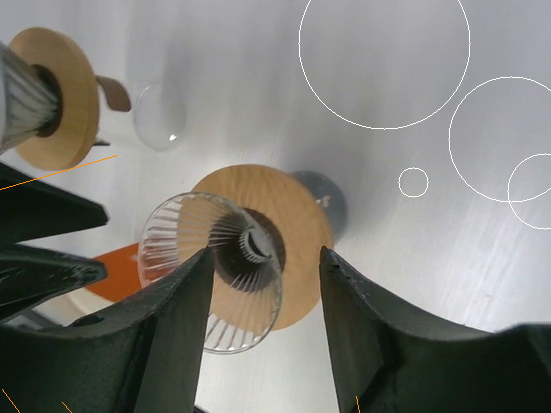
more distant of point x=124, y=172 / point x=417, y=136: Point x=124, y=172.
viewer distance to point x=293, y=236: 22.0 cm.
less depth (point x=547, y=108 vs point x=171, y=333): Point x=171, y=333.
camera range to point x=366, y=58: 31.4 cm.
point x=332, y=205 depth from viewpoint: 35.1 cm.
